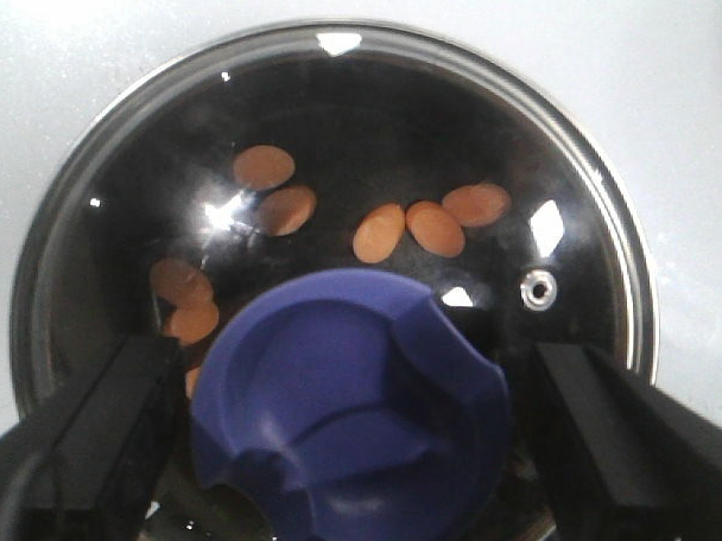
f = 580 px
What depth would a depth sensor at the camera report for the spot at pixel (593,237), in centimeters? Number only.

16.3

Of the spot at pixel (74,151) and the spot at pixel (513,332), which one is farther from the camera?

spot at pixel (513,332)

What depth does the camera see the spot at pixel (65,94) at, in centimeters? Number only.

22.8

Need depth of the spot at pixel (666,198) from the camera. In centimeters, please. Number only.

25.0

